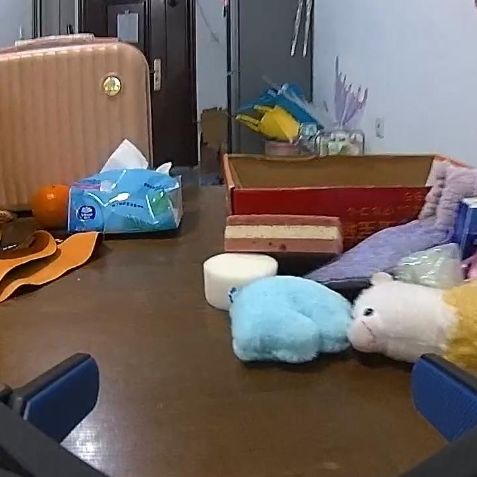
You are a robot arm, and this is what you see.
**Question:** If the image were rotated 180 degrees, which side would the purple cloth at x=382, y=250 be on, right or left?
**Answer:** left

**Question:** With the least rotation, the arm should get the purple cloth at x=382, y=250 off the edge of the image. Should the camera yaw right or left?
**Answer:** left

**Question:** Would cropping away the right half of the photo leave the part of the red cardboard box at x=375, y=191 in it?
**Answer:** no

